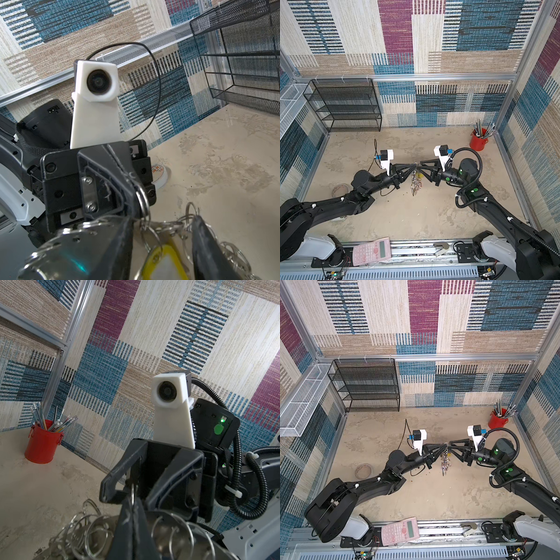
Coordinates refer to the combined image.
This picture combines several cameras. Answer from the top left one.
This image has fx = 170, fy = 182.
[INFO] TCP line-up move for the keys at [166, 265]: Right by 0.3 cm, down by 1.7 cm.
